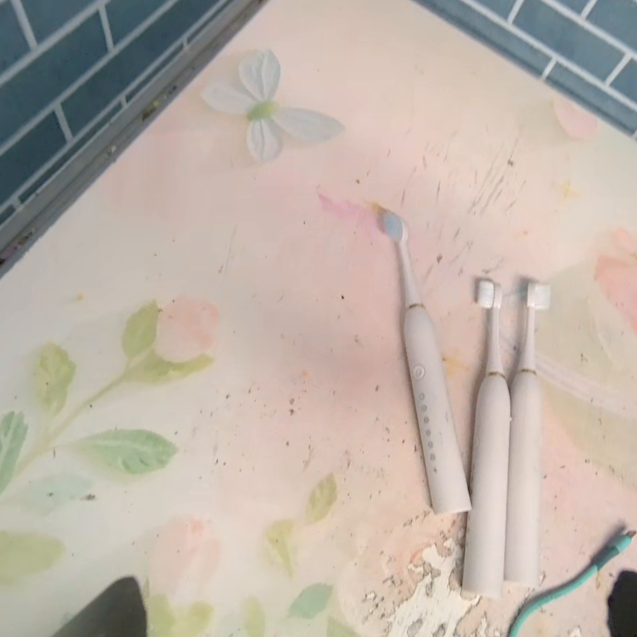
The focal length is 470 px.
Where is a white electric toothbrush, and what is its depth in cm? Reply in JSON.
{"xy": [525, 433], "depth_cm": 33.4}
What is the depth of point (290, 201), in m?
0.376
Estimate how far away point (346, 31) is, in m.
0.467
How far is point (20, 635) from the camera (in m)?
0.242
